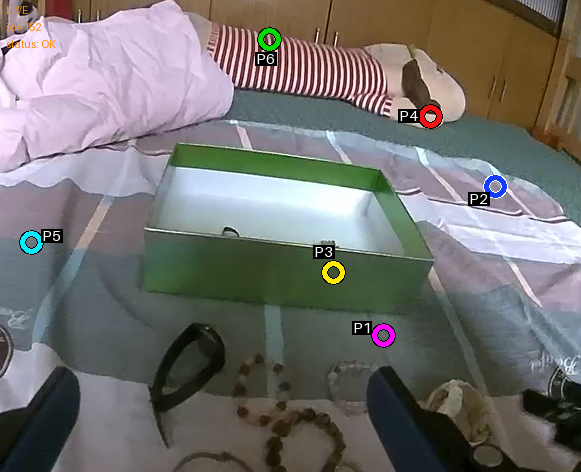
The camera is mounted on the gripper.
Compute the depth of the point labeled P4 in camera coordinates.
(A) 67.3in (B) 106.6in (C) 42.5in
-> C
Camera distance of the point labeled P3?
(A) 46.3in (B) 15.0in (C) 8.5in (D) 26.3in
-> B
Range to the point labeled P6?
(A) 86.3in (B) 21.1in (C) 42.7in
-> C
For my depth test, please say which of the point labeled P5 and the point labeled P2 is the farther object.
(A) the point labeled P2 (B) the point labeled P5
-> A
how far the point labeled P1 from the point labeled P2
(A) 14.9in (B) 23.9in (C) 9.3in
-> B
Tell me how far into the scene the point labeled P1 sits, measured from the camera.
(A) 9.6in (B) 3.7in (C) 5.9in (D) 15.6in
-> D
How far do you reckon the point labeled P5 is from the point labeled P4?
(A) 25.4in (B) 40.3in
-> B
